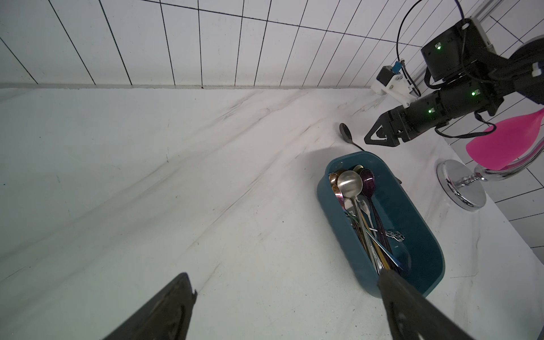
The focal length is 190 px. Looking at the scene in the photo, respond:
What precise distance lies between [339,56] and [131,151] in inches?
20.72

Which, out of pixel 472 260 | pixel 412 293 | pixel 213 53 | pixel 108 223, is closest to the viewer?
pixel 412 293

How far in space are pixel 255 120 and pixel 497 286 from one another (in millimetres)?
655

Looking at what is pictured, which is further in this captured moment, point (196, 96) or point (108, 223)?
point (196, 96)

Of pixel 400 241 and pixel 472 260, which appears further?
pixel 472 260

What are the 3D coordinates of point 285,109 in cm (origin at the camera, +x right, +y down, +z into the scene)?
(1.1, -14.3, 47.7)

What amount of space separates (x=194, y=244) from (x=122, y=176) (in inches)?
5.86

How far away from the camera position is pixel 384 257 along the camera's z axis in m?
0.350

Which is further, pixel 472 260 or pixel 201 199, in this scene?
pixel 472 260

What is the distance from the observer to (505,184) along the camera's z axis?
586 mm

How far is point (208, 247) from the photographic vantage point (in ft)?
0.937

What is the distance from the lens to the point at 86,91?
1.089 feet

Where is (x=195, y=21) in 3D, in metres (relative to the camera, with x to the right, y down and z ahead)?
(-0.150, -0.242, 0.331)

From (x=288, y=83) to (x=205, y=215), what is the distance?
391 mm

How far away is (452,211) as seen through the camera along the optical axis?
19.80 inches

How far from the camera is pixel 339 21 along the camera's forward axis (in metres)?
0.440

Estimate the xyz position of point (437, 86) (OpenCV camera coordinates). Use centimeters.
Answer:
(24.0, -12.2, 29.4)

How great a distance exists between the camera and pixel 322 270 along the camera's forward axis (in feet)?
1.059

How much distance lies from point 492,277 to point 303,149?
51.8cm

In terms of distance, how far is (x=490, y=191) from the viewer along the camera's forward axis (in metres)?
0.619

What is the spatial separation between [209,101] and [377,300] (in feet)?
1.578

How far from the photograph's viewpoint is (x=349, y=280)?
32.9 cm

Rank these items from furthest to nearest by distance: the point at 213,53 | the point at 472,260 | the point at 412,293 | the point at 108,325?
the point at 472,260, the point at 213,53, the point at 108,325, the point at 412,293
